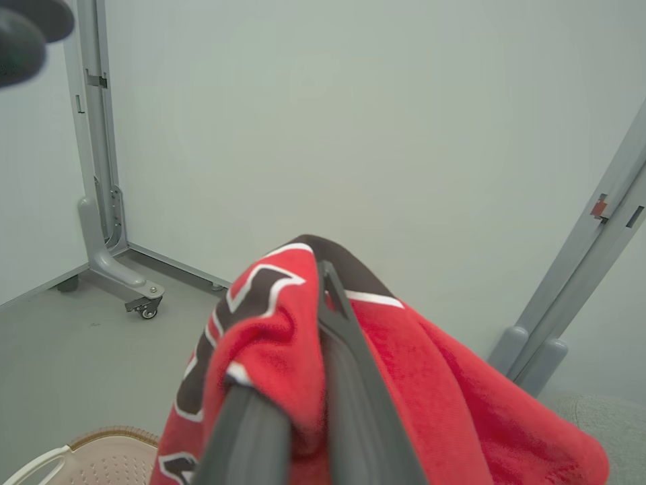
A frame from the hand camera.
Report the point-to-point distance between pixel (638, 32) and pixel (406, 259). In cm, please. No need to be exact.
~45 cm
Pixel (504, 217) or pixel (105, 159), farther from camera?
pixel (105, 159)
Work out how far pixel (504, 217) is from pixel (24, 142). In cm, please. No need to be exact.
~86 cm
